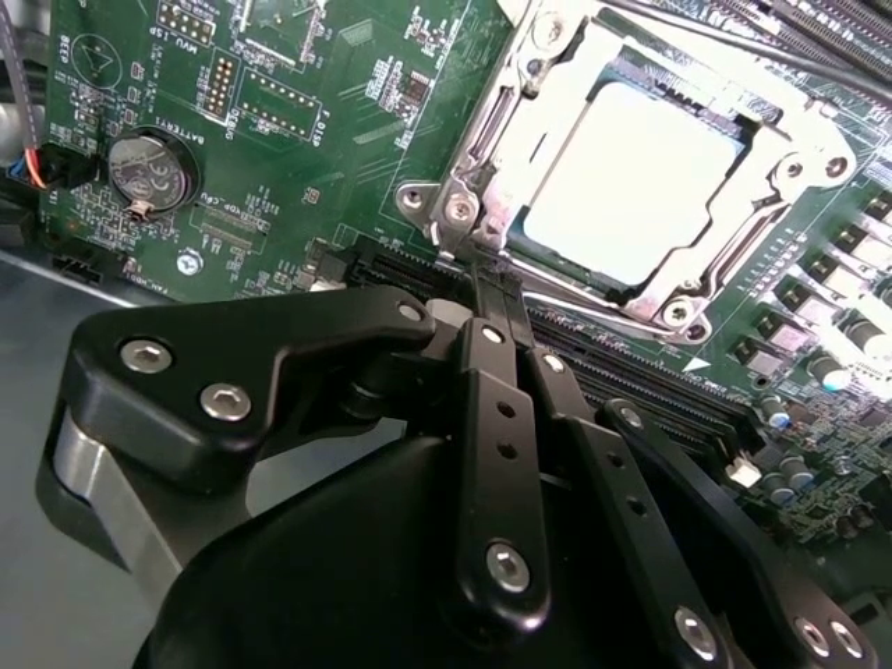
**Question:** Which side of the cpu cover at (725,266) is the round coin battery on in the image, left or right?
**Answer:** left

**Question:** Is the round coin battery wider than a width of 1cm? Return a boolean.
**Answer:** true

